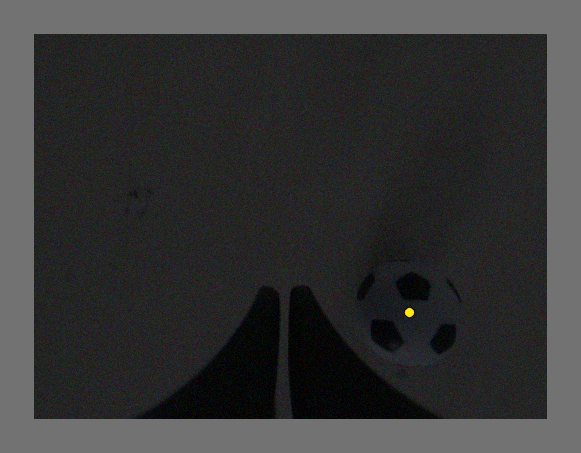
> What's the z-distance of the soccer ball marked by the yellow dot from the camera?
0.123 m
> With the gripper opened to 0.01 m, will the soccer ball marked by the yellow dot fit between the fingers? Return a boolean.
false
